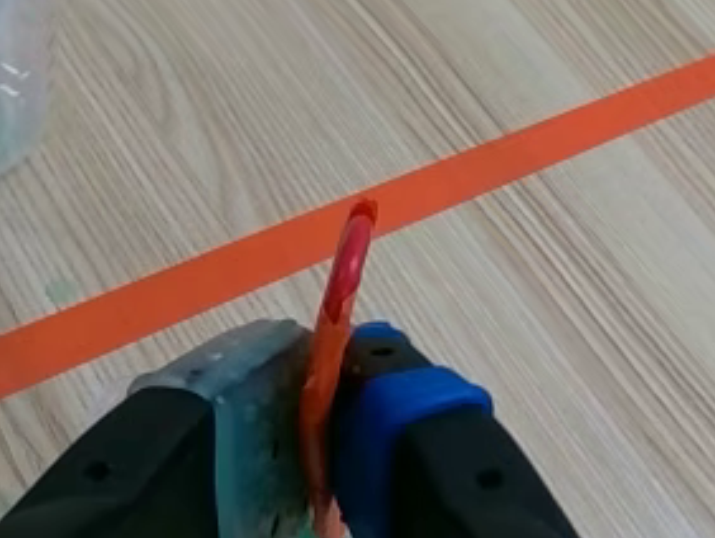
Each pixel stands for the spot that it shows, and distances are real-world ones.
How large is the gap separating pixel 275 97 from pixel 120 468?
30.1 centimetres

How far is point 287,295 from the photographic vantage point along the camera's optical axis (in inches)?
13.11

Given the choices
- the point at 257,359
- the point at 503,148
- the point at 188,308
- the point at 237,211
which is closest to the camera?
the point at 257,359

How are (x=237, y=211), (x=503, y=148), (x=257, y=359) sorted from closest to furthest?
1. (x=257, y=359)
2. (x=237, y=211)
3. (x=503, y=148)

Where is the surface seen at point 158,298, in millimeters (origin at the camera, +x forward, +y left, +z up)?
(324, 64, -10)

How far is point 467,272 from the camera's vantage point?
0.352m

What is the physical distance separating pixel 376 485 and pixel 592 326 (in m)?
0.254

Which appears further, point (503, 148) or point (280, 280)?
point (503, 148)

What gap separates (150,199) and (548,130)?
159mm

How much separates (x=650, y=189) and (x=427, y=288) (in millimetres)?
109

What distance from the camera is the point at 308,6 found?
41.1cm

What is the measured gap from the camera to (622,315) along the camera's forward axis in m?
0.354

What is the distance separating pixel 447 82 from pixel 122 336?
6.67 inches

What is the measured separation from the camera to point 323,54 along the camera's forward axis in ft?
1.306

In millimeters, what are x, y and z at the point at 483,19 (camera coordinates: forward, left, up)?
(427, -54, 106)

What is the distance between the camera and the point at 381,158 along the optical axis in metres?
0.374

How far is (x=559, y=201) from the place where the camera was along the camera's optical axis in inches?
14.90

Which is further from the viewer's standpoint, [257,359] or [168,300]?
[168,300]

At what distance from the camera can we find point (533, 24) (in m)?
0.431

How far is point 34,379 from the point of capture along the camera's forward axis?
30.0 cm

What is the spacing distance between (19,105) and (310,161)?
10.5cm

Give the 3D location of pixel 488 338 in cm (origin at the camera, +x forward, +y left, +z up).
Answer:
(33.8, -4.5, -2.4)
